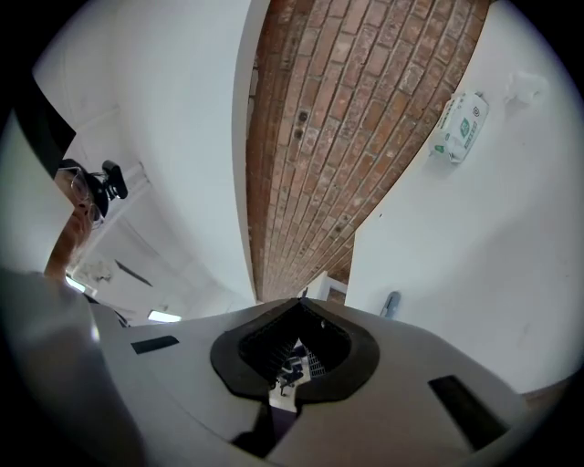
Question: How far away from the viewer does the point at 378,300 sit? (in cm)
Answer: About 29.7 cm

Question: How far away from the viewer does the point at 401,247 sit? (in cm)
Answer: About 30.1 cm

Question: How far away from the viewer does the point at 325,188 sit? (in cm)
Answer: About 61.3 cm

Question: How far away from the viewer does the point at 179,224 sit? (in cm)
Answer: About 147.0 cm

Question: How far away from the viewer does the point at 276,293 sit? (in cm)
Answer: About 231.7 cm

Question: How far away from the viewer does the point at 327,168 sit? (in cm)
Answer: About 54.4 cm

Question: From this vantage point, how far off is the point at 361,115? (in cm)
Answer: About 35.6 cm

